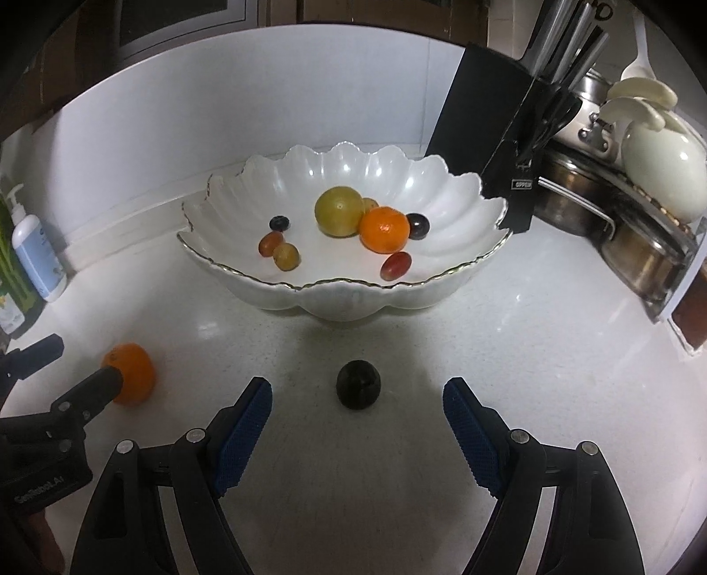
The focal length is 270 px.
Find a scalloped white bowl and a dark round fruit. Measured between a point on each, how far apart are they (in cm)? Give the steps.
Scalloped white bowl: pixel (354, 301), depth ≈ 13.8 cm
Dark round fruit: pixel (358, 386), depth ≈ 14.1 cm
Offset across the image ≈ 4.5 cm
Depth offset = 14.1 − 13.8 = 0.3 cm
Distance = √(offset across the image² + depth offset²) = √(4.5² + 0.3²) = 4.5 cm
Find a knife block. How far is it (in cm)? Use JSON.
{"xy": [491, 146], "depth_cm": 23.0}
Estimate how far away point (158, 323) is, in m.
0.192
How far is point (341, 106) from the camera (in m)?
0.295
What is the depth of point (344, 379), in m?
0.145
